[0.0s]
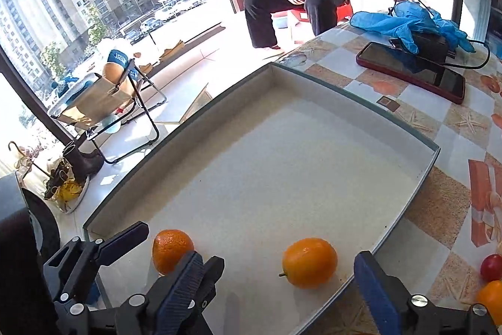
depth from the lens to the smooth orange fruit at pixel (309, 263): 133 millimetres.
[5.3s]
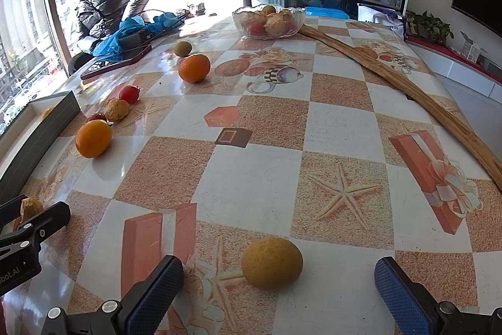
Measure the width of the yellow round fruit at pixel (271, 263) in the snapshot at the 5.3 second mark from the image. 28 millimetres.
